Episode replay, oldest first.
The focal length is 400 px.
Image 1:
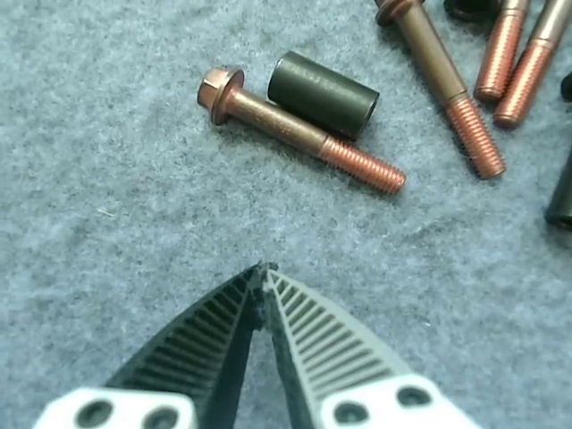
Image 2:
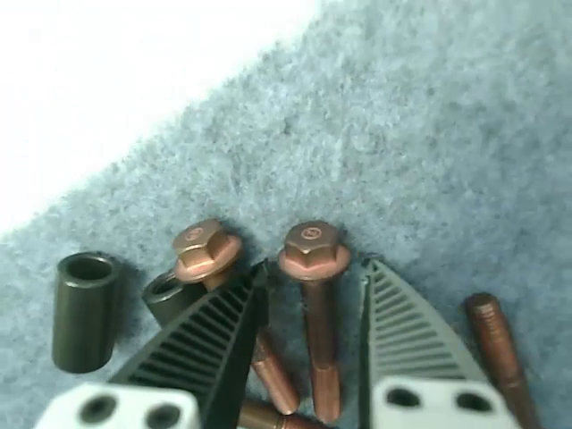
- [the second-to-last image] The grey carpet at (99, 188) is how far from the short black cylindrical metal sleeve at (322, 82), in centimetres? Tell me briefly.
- Best guess: 8.8 centimetres.
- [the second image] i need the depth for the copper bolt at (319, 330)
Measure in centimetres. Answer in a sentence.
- It's roughly 12.4 centimetres from the lens.
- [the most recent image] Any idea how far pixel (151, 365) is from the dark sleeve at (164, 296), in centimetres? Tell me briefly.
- Estimated: 2.9 centimetres.
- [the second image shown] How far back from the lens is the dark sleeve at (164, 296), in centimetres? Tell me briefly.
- Maybe 11.4 centimetres.
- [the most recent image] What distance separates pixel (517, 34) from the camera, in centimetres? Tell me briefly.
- Looks like 9.9 centimetres.
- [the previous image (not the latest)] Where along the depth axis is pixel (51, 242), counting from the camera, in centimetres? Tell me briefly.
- 14.6 centimetres from the camera.
